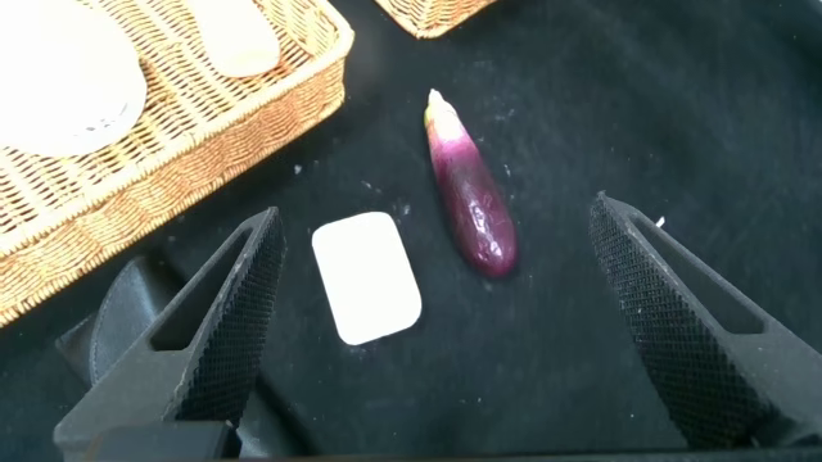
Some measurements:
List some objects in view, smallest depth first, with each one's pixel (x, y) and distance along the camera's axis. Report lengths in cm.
- black leather object: [135, 298]; 23.9 cm
- wicker basket: [198, 128]; 24.8 cm
- white oblong object: [72, 82]; 26.9 cm
- white oblong object: [371, 289]; 28.0 cm
- purple eggplant: [483, 229]; 29.9 cm
- white oblong object: [238, 40]; 31.3 cm

